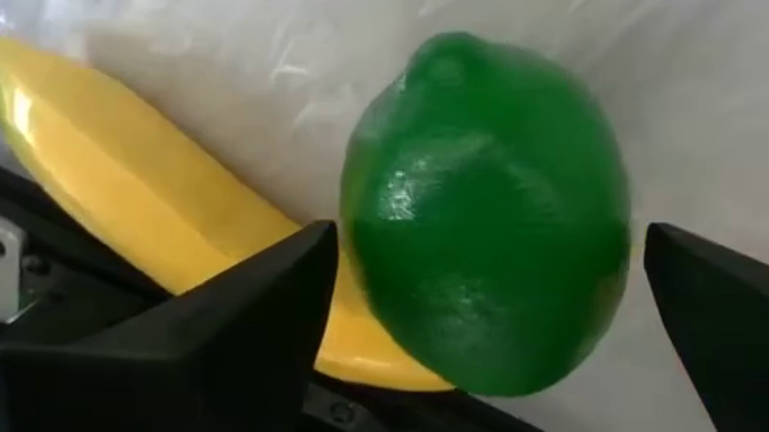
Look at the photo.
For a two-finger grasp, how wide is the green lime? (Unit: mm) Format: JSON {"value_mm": 71}
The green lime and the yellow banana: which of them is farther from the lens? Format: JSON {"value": "yellow banana"}
